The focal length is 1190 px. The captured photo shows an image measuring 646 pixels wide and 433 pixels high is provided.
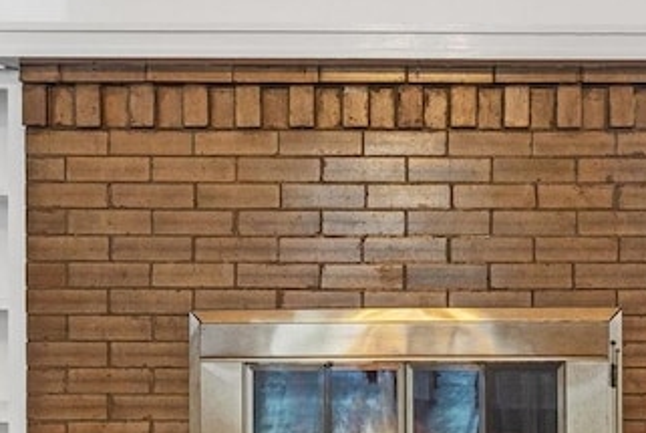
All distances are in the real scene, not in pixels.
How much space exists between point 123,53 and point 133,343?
2.57 feet

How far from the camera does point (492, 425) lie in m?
3.17

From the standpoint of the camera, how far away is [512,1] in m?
3.18

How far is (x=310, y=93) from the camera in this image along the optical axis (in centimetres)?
327

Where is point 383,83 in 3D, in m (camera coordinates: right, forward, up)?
(0.17, 3.26, 0.36)

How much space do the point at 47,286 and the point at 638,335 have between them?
1.64 metres

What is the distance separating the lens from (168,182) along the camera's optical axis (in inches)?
130

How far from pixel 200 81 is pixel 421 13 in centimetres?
63

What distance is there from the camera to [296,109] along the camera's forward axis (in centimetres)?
327

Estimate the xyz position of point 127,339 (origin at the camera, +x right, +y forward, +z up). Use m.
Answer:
(-0.54, 3.30, -0.34)

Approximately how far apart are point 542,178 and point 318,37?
72 centimetres

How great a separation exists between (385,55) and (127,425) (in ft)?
4.04

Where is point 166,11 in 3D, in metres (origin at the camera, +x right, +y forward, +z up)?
(-0.41, 3.20, 0.54)

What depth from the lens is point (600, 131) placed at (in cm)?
324

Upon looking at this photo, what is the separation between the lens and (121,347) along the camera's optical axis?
3.30 m

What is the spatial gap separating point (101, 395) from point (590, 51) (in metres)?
1.62

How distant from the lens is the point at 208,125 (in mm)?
3291

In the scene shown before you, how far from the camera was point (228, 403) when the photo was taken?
3210 mm
